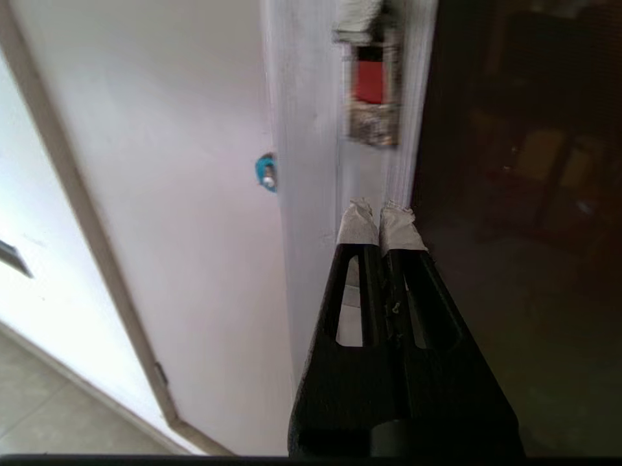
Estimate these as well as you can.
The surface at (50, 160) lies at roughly 0.775 m from the camera.
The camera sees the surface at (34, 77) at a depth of 0.703 m.
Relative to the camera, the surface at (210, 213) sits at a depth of 0.639 m.
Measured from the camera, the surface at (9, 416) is 1.521 m away.
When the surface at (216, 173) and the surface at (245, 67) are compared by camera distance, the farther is the surface at (216, 173).
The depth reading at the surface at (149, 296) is 0.927 m.
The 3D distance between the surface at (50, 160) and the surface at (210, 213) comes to 0.356 m.
